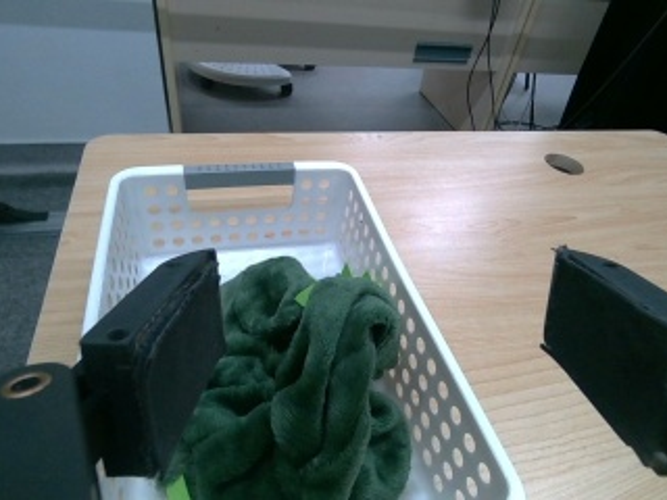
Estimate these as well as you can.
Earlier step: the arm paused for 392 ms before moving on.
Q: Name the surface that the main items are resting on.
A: A light wood-grain tabletop
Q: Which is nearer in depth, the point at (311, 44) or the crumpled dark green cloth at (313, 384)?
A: the crumpled dark green cloth at (313, 384)
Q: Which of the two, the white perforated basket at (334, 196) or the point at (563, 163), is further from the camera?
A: the point at (563, 163)
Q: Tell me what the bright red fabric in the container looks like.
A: The fabric in the container is dark green, not red, and it looks fuzzy and crumpled.
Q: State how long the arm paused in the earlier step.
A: The arm paused for 392 ms.
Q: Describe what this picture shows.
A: A white plastic basket with holes in its sides holds a crumpled, fuzzy dark green cloth on a wooden-topped table, with black gripper jaws on either side of the view.
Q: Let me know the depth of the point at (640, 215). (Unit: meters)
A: 0.493 metres
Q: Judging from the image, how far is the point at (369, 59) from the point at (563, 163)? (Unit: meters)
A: 1.057 metres
